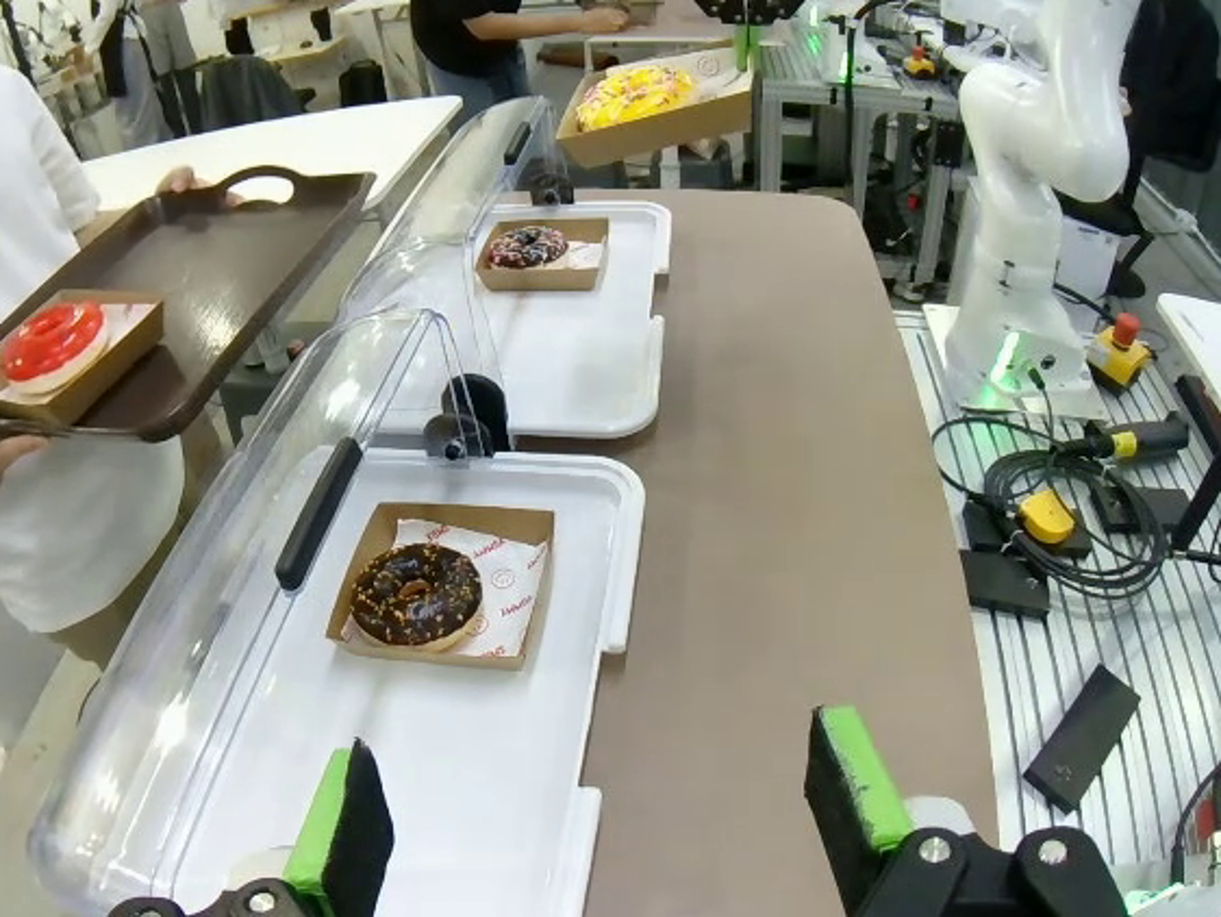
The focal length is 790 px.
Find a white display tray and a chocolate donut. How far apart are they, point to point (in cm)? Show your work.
White display tray: pixel (479, 748), depth ~ 48.0 cm
Chocolate donut: pixel (418, 596), depth ~ 54.7 cm
Difference across the image ~ 10.1 cm
Depth difference = 54.7 - 48.0 = 6.7 cm
Distance = sqrt(difference across the image**2 + depth difference**2) = sqrt(10.1**2 + 6.7**2) = 12.1 cm
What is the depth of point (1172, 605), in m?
0.637
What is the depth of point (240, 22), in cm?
311.2
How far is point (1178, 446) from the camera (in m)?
0.749
